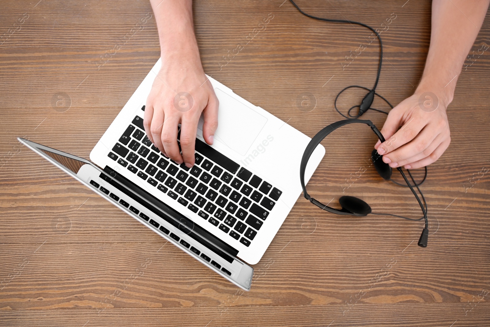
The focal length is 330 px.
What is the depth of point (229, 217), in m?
0.520
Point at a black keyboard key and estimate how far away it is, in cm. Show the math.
Pixel: (216, 156)
Opposite edges: (195, 142), (237, 170)
Apparent size = √((237 − 195)² + (170 − 142)²) = 50 px
True size ≈ 8.2 cm
Depth = focal length × true size ÷ apparent size = 330 × 8.2 ÷ 50 = 54.1 cm
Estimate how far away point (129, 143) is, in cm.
54.5
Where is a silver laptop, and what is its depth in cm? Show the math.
Pixel: (205, 191)
Opposite edges: (21, 139), (298, 196)
Apparent size = √((298 − 21)² + (196 − 139)²) = 283 px
True size ≈ 45.7 cm
Depth = focal length × true size ÷ apparent size = 330 × 45.7 ÷ 283 = 53.3 cm
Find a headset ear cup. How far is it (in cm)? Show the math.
Pixel: (381, 165)
Opposite edges: (372, 150), (389, 179)
Apparent size = √((389 − 372)² + (179 − 150)²) = 34 px
True size ≈ 5.6 cm
Depth = focal length × true size ÷ apparent size = 330 × 5.6 ÷ 34 = 54.4 cm
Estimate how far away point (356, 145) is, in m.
0.568
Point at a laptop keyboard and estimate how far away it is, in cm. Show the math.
Pixel: (202, 184)
Opposite edges: (116, 142), (266, 216)
Apparent size = √((266 − 116)² + (216 − 142)²) = 167 px
True size ≈ 27.0 cm
Depth = focal length × true size ÷ apparent size = 330 × 27.0 ÷ 167 = 53.4 cm
